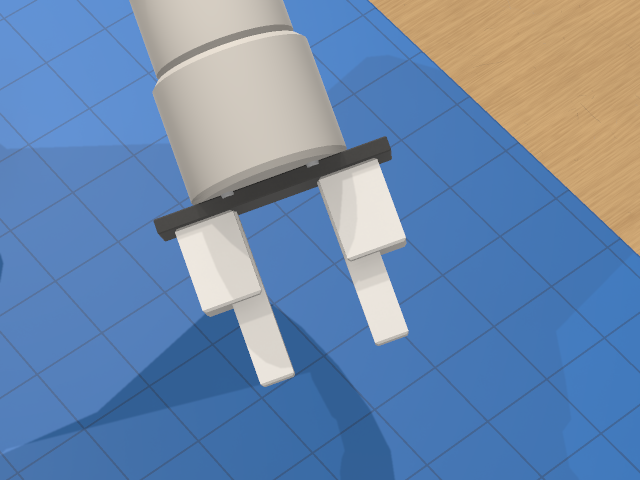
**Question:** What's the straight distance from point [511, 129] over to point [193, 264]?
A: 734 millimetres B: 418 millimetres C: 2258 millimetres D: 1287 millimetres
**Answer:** D

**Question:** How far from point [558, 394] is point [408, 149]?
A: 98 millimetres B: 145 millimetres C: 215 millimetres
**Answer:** B

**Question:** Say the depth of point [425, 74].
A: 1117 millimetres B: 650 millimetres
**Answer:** A

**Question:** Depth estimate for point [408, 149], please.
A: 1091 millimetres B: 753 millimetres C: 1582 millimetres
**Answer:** A

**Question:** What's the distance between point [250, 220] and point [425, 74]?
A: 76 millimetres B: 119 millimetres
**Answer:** B

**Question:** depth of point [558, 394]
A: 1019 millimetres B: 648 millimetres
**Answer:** A

